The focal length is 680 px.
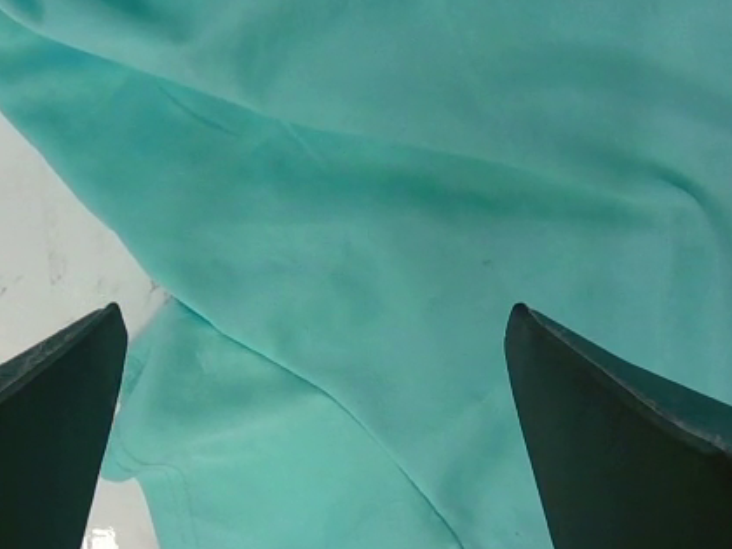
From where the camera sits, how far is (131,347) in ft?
0.920

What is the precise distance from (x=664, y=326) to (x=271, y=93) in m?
0.156

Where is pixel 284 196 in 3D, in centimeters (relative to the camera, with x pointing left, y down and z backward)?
(3.0, -2.9, -25.0)

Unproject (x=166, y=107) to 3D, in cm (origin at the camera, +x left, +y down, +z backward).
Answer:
(7.6, -6.4, -25.3)

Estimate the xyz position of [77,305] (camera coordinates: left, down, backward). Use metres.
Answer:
(0.122, 0.013, -0.282)

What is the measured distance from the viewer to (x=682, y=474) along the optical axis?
0.269ft

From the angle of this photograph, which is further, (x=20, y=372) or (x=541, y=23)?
(x=541, y=23)

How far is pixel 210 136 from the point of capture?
0.252m

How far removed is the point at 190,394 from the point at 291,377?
0.149 feet

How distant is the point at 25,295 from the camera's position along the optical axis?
0.287 meters

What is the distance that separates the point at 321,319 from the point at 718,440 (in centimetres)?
18.5

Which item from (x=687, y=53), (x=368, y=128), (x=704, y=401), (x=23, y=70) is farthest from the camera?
(x=23, y=70)

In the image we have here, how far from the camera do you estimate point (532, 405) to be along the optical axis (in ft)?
0.453

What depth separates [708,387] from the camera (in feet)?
0.762

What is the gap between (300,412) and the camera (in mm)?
269

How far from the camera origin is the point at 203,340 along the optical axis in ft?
0.891

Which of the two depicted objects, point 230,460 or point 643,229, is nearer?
point 643,229

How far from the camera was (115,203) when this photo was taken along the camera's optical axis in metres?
0.267

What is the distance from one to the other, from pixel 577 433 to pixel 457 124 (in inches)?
5.51

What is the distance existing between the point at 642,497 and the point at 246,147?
0.192 metres

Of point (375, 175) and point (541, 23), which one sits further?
point (375, 175)

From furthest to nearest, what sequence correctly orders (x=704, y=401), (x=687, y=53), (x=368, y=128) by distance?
1. (x=368, y=128)
2. (x=687, y=53)
3. (x=704, y=401)

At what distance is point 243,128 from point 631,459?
0.191m
